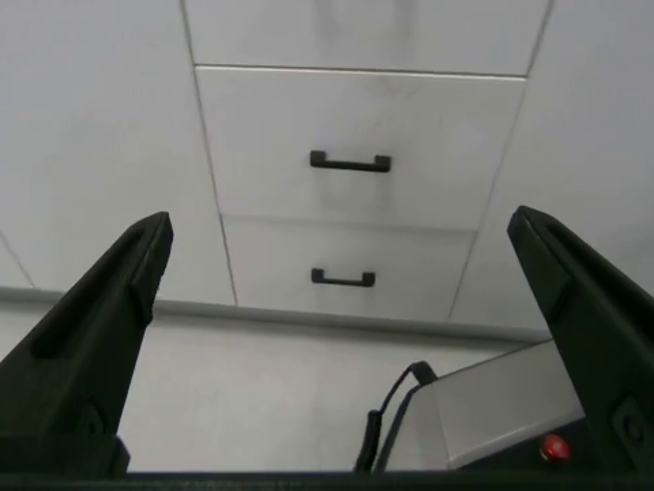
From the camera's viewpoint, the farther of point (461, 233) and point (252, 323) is point (252, 323).
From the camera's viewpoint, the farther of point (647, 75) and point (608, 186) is point (608, 186).
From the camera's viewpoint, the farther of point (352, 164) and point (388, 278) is point (388, 278).
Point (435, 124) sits 53.6 cm from the camera.
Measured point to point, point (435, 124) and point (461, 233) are 17.8 cm apart.
